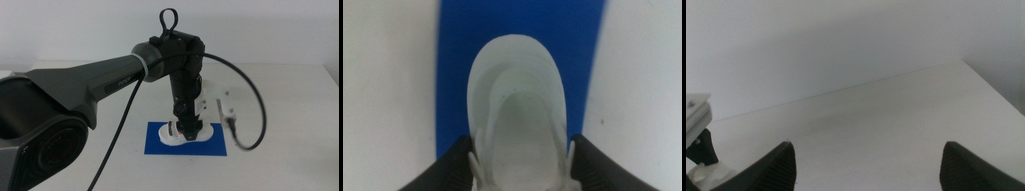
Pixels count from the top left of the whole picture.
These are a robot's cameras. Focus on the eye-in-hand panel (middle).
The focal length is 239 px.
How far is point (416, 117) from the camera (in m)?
0.155
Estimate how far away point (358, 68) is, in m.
0.146
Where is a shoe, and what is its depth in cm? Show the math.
Position in the image: (515, 79)
Endpoints: (469, 125), (565, 108)
Size in pixels = sqrt((565 - 469)^2 + (125 - 108)^2) = 97 px
Actual size: about 6.0 cm
Distance = focal length * actual size / size in pixels = 239 * 6.0 / 97 = 14.8 cm
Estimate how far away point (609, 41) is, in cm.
13.8
